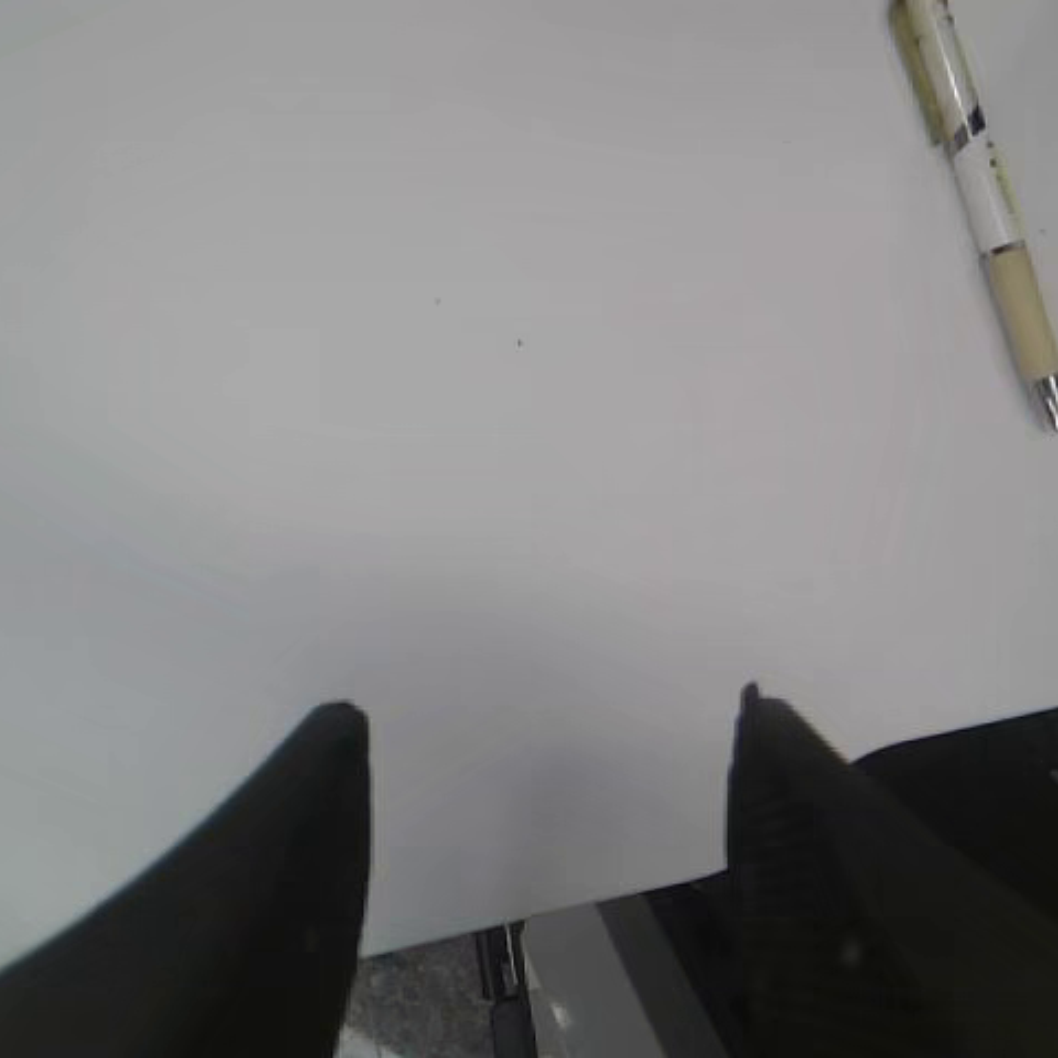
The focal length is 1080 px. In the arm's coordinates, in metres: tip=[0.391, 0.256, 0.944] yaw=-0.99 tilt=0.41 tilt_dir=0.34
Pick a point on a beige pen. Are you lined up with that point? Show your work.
Beige pen: pixel (986, 186)
Going straight down, the gripper lands at: (476, 625)
Offset right in the picture ≈ 0.142 m
Offset up in the picture ≈ 0.124 m
Picture right, in the arm's axes = (cos(yaw), sin(yaw)) = (cos(-0.99), sin(-0.99)) = (0.549, -0.836)
Picture up, in the arm's axes = (-sin(yaw), cos(yaw)) = (0.836, 0.549)
Move = offset right × picture right + offset up × picture up = 0.142 × (0.549, -0.836) + 0.124 × (0.836, 0.549) = (0.182, -0.051) m
Goal = tip + move = (0.391, 0.256) + (0.182, -0.051) = (0.573, 0.205) m
Distance to move = √(0.182² + (-0.051)²) = 0.189 m
Lined up (within 0.02 m)? 0.189 ≥ 0.02, so no
